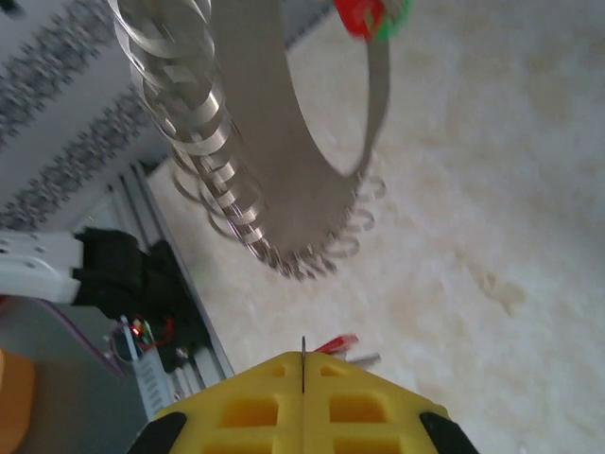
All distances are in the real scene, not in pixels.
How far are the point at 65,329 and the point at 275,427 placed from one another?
66.1 cm

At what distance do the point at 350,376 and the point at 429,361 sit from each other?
1.007ft

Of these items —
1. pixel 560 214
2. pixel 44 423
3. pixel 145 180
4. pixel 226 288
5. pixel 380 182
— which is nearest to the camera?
pixel 560 214

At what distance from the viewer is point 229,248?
0.513 meters

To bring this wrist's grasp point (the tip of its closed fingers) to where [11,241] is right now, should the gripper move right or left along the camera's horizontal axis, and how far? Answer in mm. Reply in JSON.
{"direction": "left", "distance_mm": 281}

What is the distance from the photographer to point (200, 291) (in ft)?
1.651

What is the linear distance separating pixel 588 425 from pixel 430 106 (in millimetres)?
361

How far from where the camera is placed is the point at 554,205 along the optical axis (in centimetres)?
35.7

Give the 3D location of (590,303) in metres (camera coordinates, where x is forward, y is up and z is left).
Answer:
(0.313, -0.061, -0.245)

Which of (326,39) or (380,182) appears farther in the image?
(326,39)

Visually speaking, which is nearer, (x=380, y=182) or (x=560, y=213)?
(x=560, y=213)

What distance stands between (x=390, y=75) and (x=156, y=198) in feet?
1.381

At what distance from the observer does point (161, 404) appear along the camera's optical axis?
1.499 ft

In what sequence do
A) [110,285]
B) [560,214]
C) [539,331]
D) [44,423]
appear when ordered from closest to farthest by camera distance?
1. [539,331]
2. [560,214]
3. [110,285]
4. [44,423]

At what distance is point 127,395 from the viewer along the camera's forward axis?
1.592 feet

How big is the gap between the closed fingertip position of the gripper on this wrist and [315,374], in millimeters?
16

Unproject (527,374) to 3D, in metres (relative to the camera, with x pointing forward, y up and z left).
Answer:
(0.312, -0.121, -0.190)

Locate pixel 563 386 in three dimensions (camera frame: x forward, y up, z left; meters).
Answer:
(0.298, -0.126, -0.212)

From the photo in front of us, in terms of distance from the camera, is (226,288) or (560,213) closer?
(560,213)

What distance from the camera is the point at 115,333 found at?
53.8 centimetres

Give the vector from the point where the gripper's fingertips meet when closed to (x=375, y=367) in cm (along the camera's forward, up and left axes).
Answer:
(27.3, -9.9, -7.2)

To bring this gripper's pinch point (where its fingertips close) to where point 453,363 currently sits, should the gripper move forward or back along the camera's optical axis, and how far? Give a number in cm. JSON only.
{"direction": "forward", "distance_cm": 24.6}

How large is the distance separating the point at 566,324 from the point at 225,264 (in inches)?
15.05

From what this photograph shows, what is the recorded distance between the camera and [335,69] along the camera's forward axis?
571mm

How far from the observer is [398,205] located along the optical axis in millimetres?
429

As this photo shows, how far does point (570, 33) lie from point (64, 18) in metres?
0.650

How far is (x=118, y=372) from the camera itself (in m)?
0.508
